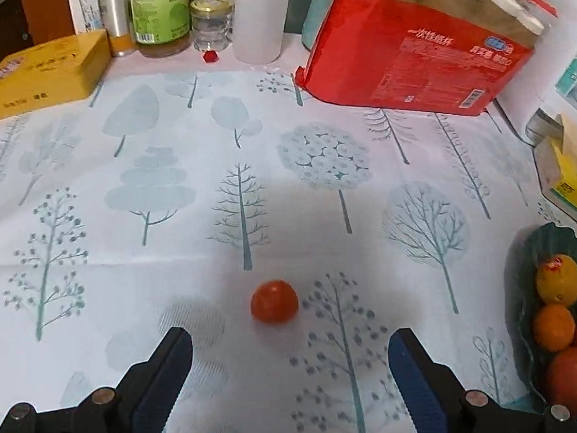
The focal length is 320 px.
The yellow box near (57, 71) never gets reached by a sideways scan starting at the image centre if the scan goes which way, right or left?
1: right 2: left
1: right
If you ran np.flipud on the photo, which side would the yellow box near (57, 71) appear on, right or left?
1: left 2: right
1: left
